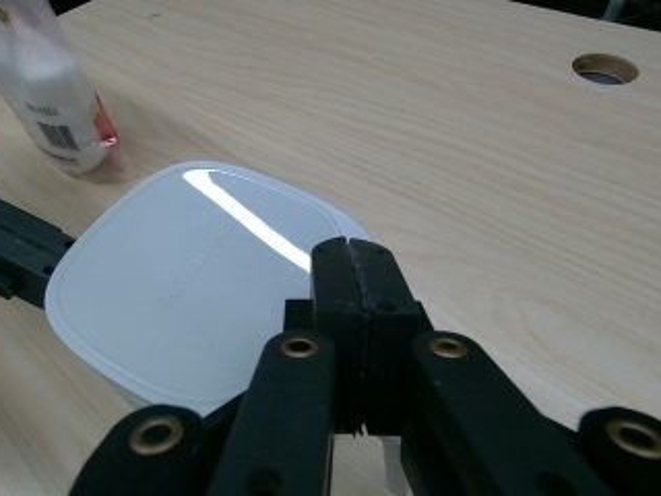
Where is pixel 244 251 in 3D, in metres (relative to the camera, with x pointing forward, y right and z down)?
(0.123, -0.024, 0.001)

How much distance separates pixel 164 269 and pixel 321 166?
22.0 centimetres

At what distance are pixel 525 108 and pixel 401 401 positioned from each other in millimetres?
336

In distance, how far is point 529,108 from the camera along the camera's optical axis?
35.3 cm

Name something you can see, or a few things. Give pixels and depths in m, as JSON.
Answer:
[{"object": "lid", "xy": [182, 288], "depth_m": 0.113}, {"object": "pouch", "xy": [48, 94], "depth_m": 0.260}]

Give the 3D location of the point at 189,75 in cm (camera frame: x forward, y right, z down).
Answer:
(41.0, -13.2, -16.1)

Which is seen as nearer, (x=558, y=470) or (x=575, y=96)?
(x=558, y=470)

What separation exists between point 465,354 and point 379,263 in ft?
0.100

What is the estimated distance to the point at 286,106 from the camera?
14.61 inches

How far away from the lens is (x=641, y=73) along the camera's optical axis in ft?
1.232

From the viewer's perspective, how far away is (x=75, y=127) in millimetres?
278

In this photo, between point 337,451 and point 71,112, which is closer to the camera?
point 337,451

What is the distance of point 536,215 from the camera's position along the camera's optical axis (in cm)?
28.5

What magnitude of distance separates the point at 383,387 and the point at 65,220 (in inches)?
11.72

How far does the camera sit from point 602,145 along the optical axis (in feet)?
1.060

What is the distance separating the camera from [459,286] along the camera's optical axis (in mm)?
255

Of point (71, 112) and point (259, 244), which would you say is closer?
point (259, 244)

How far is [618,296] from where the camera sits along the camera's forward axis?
0.246 m
